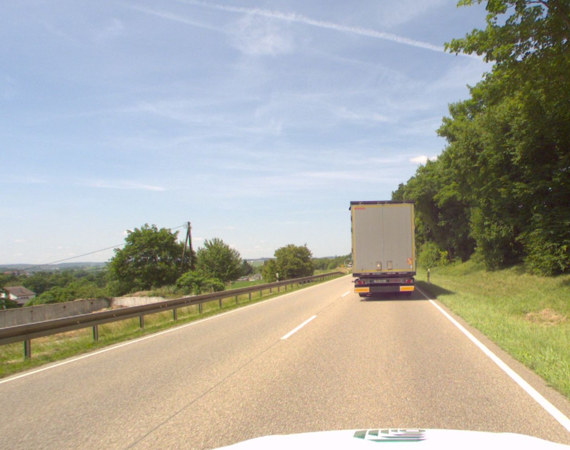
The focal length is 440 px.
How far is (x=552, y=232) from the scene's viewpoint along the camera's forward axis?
20.1 m

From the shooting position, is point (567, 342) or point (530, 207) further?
point (530, 207)

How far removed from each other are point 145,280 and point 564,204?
42.7 metres

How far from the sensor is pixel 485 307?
12.2 metres

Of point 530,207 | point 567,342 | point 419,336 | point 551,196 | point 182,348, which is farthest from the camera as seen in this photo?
point 530,207

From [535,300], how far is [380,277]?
7172 millimetres

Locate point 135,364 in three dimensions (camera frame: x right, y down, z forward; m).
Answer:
(-2.41, 2.36, 8.09)

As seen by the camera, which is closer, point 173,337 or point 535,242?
point 173,337

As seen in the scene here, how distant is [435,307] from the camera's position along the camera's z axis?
541 inches

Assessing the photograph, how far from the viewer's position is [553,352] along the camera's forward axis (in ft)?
19.3

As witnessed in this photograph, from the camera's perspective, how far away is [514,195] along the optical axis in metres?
23.5

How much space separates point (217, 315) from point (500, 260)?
79.5 feet

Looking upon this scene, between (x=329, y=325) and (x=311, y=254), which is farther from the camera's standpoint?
(x=311, y=254)

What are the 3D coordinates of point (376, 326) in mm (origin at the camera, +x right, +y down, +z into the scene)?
(2194, 2370, 10136)

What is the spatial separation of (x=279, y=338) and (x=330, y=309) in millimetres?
5868

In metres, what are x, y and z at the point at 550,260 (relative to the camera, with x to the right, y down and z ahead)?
(13.36, 1.70, 20.03)

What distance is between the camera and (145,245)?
51521 millimetres

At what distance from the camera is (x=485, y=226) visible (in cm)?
3244

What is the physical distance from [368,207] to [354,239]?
1.36 m

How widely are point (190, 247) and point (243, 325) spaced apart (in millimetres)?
41805

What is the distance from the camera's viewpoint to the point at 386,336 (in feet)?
28.7

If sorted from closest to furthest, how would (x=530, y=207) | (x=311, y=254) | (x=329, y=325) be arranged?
(x=329, y=325), (x=530, y=207), (x=311, y=254)

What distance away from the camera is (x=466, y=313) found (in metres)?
11.0
